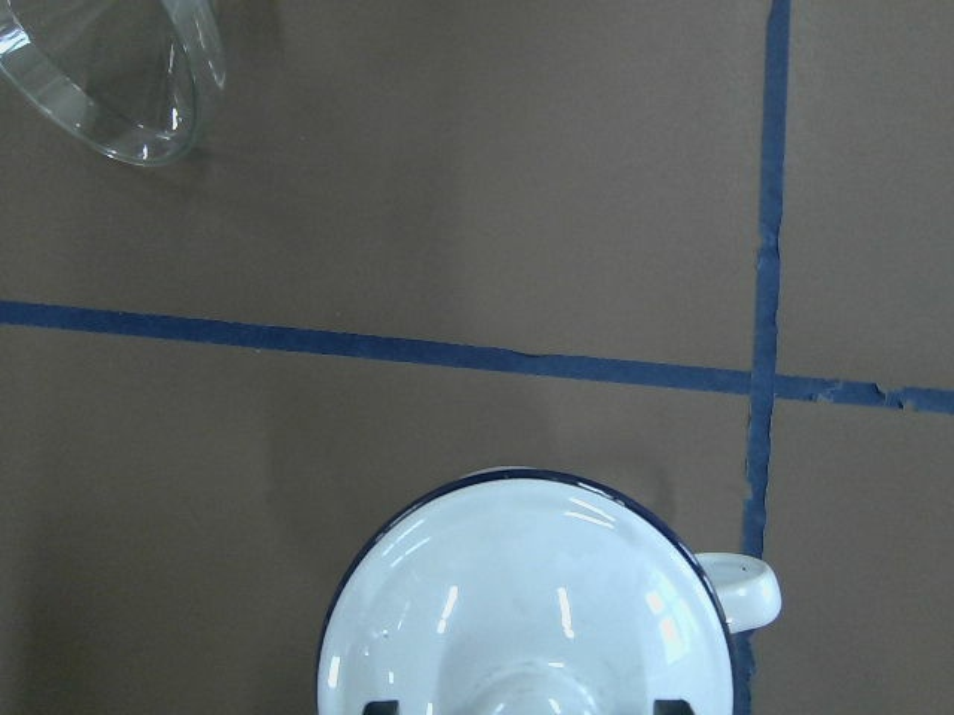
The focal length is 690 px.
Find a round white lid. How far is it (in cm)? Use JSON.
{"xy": [522, 598], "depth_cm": 19.3}
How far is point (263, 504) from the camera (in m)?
0.288
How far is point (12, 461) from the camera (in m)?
0.291
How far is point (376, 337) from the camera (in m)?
0.291
